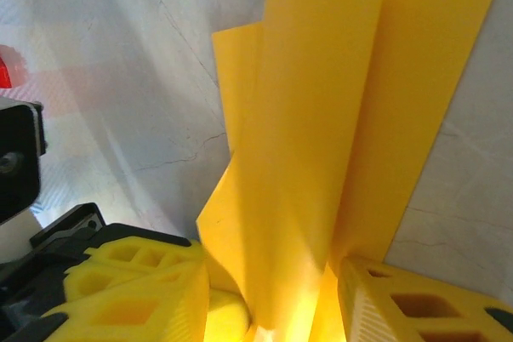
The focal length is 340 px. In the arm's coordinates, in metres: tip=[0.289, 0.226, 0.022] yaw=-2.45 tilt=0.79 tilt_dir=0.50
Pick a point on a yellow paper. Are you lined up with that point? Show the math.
Yellow paper: pixel (276, 194)
Where the gripper would land if lowered straight down: (280, 272)
Gap right in the picture ≈ 0.000 m
Gap up in the picture ≈ 0.025 m
Picture right, in the arm's axes = (cos(yaw), sin(yaw)) = (cos(-2.45), sin(-2.45)) = (-0.770, -0.638)
Picture up, in the arm's axes = (-sin(yaw), cos(yaw)) = (0.638, -0.770)
Move = gap right × picture right + gap up × picture up = 0.000 × (-0.770, -0.638) + 0.025 × (0.638, -0.770) = (0.016, -0.019) m
Target = tip + move = (0.289, 0.226) + (0.016, -0.019) = (0.305, 0.207) m
Length of the move = √(0.016² + (-0.019)²) = 0.025 m
Lined up (within 0.02 m)? 0.025 ≥ 0.02, so no
